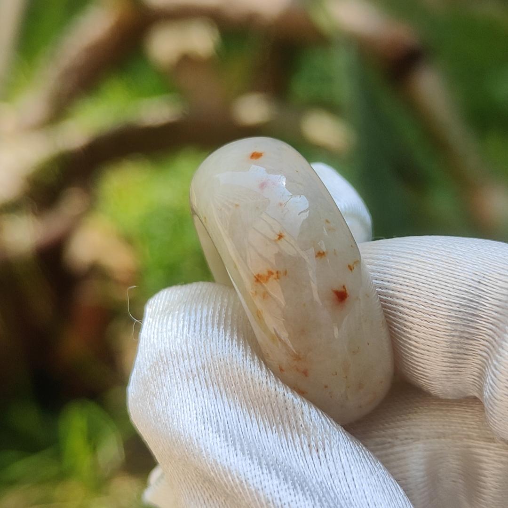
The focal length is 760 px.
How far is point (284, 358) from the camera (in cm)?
6.9
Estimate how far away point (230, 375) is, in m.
0.070
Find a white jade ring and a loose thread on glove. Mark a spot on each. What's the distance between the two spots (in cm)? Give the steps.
White jade ring: pixel (296, 270), depth ≈ 6.6 cm
Loose thread on glove: pixel (130, 313), depth ≈ 8.2 cm
Offset in the image plane ≈ 1.8 cm
Depth offset = 8.2 - 6.6 = 1.6 cm
Distance = √(offset in the image plane² + depth offset²) = √(1.8² + 1.6²) = 2.4 cm
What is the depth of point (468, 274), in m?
0.070
